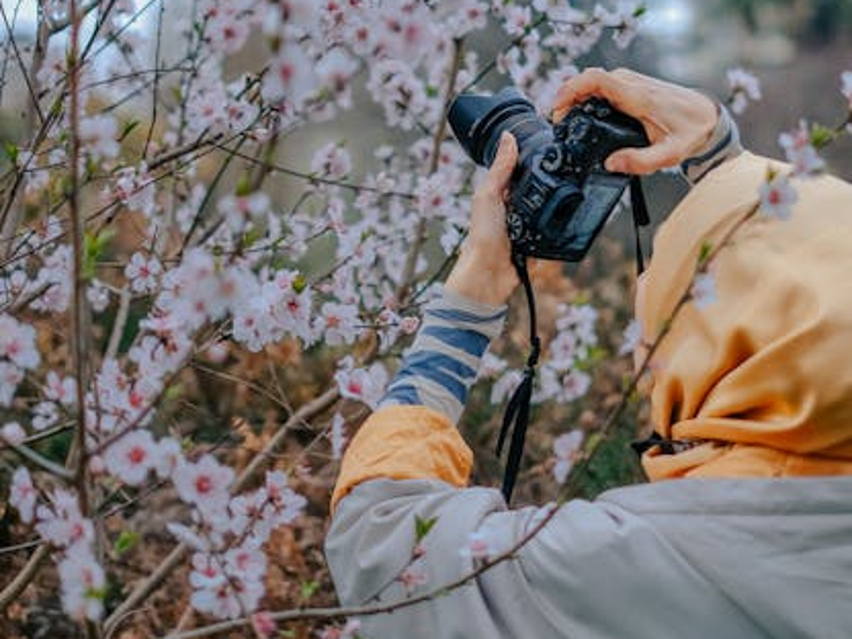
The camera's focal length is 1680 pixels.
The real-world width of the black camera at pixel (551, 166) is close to 0.5 ft.
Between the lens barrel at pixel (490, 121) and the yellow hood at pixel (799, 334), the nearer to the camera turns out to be the yellow hood.
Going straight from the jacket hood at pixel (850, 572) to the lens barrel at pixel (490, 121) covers 1.7 ft.
